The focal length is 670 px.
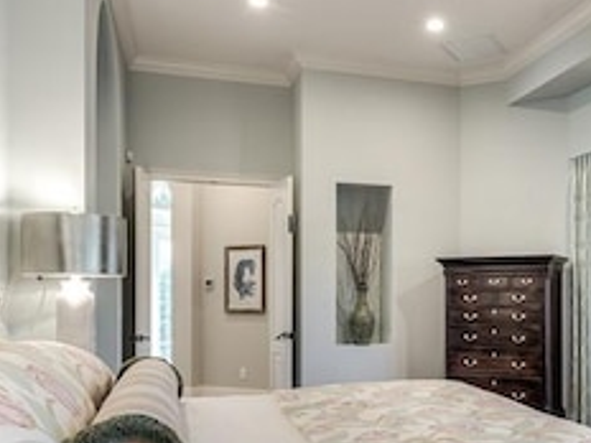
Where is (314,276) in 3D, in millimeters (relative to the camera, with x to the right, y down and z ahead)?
(186, 445, 5220)

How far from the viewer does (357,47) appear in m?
5.15

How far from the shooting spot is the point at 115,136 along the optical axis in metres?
4.75

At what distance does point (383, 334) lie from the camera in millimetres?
5404

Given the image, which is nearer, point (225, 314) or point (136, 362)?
point (136, 362)

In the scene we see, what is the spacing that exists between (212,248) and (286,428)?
5400 millimetres

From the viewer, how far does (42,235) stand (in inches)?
118

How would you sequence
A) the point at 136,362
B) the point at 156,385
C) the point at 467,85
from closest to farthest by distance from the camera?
the point at 156,385
the point at 136,362
the point at 467,85

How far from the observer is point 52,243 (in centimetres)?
299

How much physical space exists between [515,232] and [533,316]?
928mm

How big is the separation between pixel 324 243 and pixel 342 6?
5.62ft

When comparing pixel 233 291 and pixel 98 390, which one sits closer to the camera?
pixel 98 390

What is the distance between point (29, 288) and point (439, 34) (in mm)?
3220

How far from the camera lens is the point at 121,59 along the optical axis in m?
5.28

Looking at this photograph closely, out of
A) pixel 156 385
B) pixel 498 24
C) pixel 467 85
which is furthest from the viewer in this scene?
pixel 467 85

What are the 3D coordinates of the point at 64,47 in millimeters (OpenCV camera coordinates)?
(-993, -757, 3346)

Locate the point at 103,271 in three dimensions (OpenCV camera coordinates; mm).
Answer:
(-800, 236, 3074)

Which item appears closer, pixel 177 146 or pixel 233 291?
pixel 177 146

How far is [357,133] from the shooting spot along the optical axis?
544 centimetres

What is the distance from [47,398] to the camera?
139cm

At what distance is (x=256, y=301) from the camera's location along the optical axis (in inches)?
282

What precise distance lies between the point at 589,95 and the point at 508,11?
105 cm

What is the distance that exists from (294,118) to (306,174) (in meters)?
0.67
